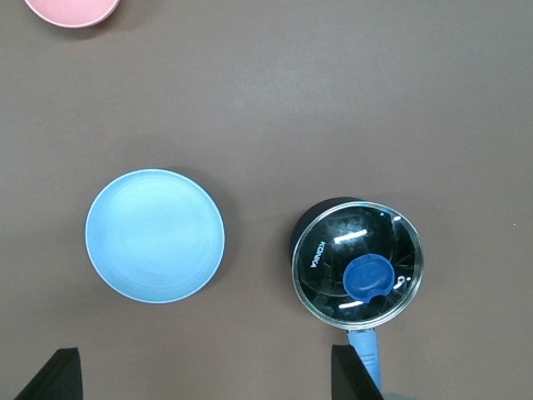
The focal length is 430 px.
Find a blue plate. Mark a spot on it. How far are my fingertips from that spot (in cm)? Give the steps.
Where the fingertips would meet: pixel (206, 354), depth ≈ 16.4 cm
Blue plate: pixel (155, 230), depth ≈ 62.7 cm
Ahead = object depth - fingertip depth = 62.7 - 16.4 = 46.3 cm
Right of the fingertips ≈ -10.6 cm
Down from the fingertips ≈ -1.5 cm
Distance = √(ahead² + right² + down²) = √(46.3² + (-10.6)² + (-1.5)²) = 47.5 cm
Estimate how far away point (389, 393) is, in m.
0.659
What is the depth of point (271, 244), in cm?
63.2
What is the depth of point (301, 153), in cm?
60.9
